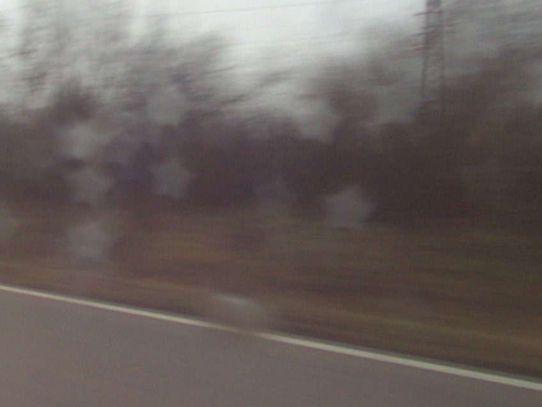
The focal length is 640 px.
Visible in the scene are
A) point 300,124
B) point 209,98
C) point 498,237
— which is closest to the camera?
point 498,237

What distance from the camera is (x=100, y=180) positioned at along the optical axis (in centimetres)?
1305

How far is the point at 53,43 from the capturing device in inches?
641

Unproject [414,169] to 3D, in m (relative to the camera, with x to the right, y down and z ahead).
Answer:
(2.06, -0.51, 10.20)

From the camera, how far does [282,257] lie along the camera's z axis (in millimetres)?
9607

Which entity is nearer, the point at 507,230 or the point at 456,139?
the point at 507,230

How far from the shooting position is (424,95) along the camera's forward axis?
10189 millimetres

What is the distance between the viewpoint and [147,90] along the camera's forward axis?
13513 millimetres

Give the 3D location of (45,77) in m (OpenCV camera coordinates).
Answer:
(-5.28, -2.87, 14.24)

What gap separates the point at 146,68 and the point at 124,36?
4.26 feet

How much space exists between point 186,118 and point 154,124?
251 cm

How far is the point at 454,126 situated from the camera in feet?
31.3

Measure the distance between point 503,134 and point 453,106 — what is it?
5.48 feet

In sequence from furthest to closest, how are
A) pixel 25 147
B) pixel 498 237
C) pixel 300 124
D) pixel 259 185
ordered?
pixel 25 147 > pixel 300 124 > pixel 259 185 > pixel 498 237

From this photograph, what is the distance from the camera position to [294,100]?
40.2 ft

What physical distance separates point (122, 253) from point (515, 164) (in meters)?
5.91

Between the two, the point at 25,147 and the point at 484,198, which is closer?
the point at 484,198

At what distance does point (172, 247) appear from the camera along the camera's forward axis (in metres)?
10.3

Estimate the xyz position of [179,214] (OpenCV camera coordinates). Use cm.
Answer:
(-162, 21, 1131)

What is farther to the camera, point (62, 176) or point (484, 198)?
point (62, 176)

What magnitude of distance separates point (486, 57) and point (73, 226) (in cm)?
760

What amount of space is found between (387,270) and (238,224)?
2.63 m

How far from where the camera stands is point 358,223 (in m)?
9.75
